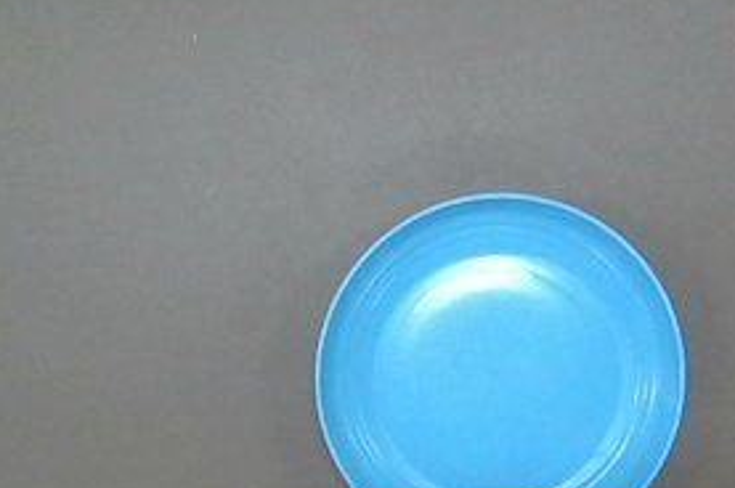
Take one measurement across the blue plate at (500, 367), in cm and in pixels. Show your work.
Physical size ≈ 19.6 cm
Edge pixels: (317, 377), (683, 377)
Apparent size = 683 - 317 = 366 px
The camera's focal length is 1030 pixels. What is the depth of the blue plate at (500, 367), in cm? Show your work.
Depth = focal length × physical size / apparent size = 1030 × 19.6 / 366 = 55.2 cm
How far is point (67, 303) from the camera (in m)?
0.56
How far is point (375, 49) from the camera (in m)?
0.56
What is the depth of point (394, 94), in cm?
56.2
